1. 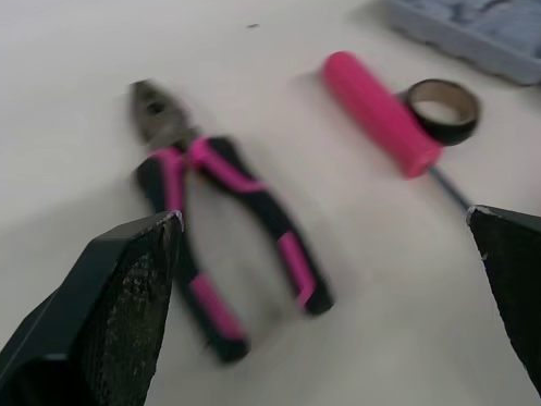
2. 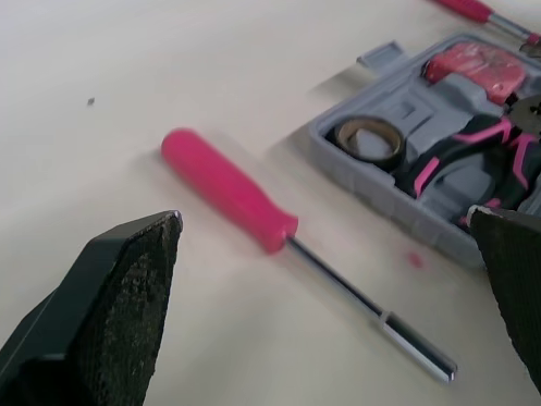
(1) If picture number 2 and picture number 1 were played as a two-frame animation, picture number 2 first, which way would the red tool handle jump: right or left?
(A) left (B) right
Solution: (B) right
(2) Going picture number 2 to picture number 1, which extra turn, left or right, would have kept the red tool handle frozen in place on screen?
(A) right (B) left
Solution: (A) right
